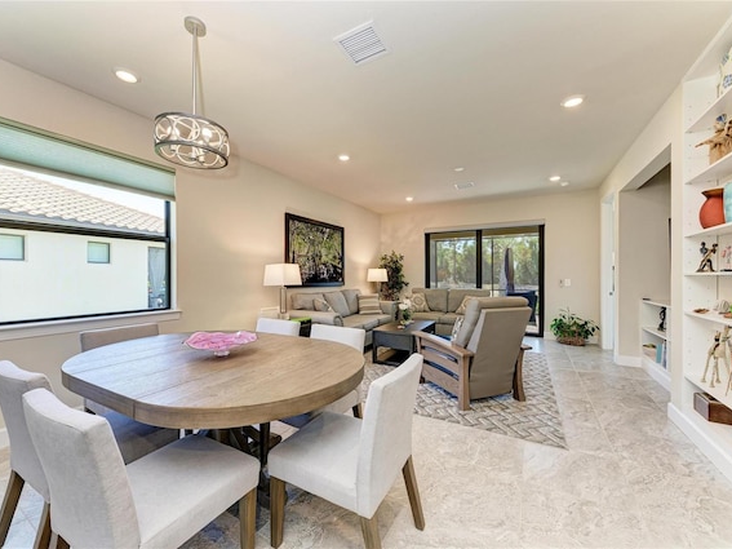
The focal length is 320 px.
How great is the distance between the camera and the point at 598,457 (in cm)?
215

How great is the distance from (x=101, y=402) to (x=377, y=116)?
2869 mm

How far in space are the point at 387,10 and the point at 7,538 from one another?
3205 millimetres

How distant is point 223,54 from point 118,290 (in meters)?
2.24

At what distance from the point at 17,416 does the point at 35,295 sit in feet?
5.79

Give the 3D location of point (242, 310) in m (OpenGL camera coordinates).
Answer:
(-1.60, -0.46, -4.04)

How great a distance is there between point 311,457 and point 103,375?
0.96m

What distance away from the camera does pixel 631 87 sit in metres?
2.59

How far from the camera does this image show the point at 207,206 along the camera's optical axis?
11.6 feet

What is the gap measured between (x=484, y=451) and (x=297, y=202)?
4.11m

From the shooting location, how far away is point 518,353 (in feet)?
9.91

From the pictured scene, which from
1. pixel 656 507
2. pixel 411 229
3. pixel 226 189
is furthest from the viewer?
pixel 411 229

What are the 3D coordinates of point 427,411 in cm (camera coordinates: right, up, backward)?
(54, -121, -285)

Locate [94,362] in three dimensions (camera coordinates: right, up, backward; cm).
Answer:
(-132, -43, -151)

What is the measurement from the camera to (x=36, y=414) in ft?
2.89

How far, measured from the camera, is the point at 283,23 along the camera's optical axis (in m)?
1.84

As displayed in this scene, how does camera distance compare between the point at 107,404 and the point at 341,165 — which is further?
the point at 341,165

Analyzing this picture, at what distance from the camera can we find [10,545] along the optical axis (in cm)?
136

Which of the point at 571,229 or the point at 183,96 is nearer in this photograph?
the point at 183,96

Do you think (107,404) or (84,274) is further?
(84,274)

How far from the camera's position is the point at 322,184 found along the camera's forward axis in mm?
5182

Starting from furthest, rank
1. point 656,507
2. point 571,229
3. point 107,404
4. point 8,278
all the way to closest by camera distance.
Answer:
1. point 571,229
2. point 8,278
3. point 656,507
4. point 107,404

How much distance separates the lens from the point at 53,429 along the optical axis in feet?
2.80
